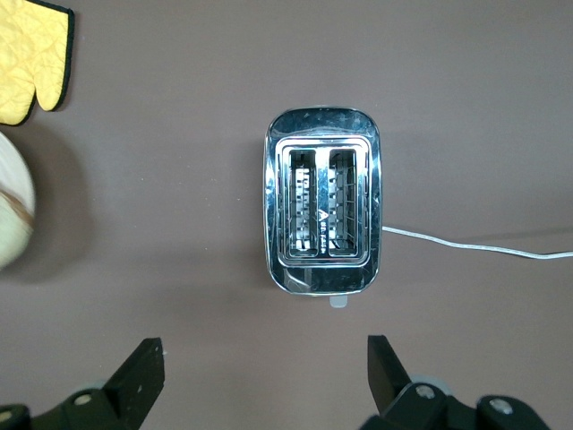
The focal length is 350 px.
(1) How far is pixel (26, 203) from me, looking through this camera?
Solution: 609 millimeters
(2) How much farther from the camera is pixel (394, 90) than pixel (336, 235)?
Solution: 139 millimeters
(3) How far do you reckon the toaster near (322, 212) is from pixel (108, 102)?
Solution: 460 millimeters
